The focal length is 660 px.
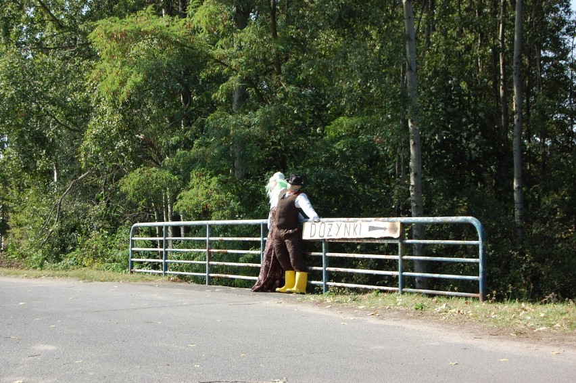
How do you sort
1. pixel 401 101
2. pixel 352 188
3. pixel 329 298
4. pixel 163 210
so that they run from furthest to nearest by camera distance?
pixel 163 210
pixel 352 188
pixel 401 101
pixel 329 298

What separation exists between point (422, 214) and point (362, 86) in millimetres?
3688

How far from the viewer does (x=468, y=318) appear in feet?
25.5

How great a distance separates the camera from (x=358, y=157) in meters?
19.4

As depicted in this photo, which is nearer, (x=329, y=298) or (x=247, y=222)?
(x=329, y=298)

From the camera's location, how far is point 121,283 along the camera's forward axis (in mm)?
13469

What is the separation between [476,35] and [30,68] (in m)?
18.9

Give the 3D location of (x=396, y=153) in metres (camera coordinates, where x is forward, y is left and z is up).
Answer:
(19.59, -3.24, 1.12)

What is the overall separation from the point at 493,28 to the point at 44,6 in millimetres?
17791

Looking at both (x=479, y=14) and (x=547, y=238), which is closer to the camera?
(x=547, y=238)

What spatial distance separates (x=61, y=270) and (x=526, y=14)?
69.6 ft

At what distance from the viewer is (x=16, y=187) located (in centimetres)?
3038

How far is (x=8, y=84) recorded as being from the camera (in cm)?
2245

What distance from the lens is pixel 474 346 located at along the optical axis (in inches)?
249

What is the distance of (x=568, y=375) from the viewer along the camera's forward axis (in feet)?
16.8

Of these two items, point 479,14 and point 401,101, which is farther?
point 479,14

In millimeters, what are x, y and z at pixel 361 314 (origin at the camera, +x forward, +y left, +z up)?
(8586, -959, -1605)

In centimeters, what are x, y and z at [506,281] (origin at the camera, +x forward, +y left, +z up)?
(1869, -623, -255)

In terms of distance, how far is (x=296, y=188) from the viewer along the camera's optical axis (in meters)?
10.9

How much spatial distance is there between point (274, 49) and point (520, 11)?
28.9 ft

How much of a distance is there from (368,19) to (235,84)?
13.2ft

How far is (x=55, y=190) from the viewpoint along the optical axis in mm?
24875

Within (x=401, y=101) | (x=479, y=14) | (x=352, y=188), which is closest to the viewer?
(x=401, y=101)
